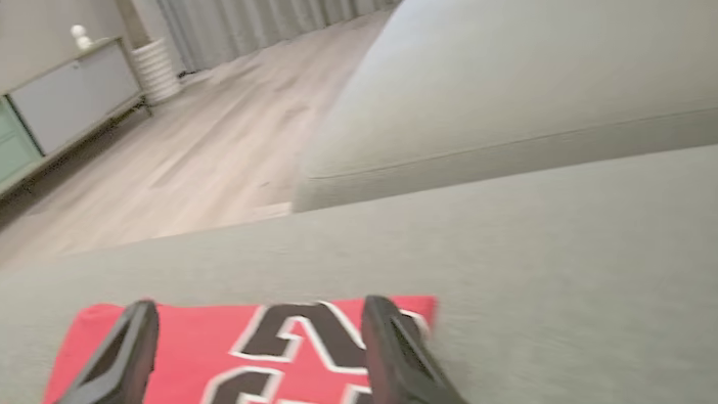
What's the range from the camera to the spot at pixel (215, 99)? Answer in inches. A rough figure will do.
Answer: It's about 110 in away.
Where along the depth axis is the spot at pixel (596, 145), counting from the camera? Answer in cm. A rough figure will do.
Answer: It's roughly 50 cm from the lens.
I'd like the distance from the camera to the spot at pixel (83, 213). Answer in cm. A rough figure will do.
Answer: The depth is 181 cm.
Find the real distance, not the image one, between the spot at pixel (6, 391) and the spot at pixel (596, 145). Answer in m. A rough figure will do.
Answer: Best guess: 0.52 m.
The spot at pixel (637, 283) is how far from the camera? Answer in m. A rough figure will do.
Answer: About 0.25 m from the camera.
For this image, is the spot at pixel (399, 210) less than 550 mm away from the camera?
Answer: Yes
